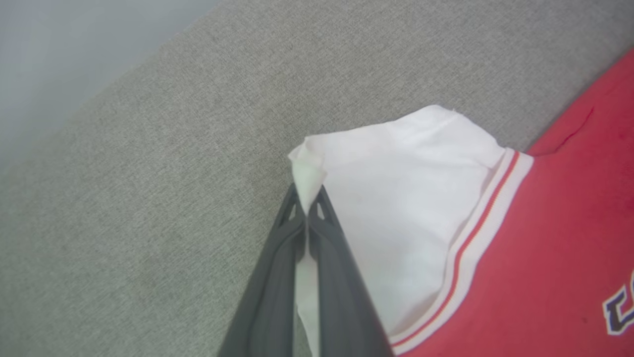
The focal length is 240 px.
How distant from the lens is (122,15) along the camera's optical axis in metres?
0.269

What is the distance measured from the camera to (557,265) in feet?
0.446

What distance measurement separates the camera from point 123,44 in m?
0.295

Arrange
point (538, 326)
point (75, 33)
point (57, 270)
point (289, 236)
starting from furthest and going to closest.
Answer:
1. point (75, 33)
2. point (57, 270)
3. point (538, 326)
4. point (289, 236)

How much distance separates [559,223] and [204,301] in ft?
0.709

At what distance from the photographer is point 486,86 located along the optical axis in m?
0.160

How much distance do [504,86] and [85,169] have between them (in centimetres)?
29.6

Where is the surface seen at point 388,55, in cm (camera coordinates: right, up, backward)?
(4.9, 7.9, -16.8)

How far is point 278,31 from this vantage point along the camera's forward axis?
18.0 cm

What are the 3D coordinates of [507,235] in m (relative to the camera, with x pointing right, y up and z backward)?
(0.110, -0.038, -0.139)

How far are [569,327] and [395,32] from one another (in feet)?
0.696

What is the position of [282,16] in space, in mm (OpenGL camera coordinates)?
(-28, 117, -184)

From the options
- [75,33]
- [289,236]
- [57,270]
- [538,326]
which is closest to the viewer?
[289,236]

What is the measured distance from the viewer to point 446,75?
163mm

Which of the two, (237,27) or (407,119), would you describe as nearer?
(407,119)

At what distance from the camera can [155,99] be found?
0.175 meters

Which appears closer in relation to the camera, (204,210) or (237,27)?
(204,210)

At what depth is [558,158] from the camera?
143 mm

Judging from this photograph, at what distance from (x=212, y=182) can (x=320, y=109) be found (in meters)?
0.084

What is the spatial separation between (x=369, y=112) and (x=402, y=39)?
62 mm

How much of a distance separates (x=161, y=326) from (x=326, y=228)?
0.434 ft

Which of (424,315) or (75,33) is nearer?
(424,315)

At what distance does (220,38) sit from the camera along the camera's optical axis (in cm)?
18.4
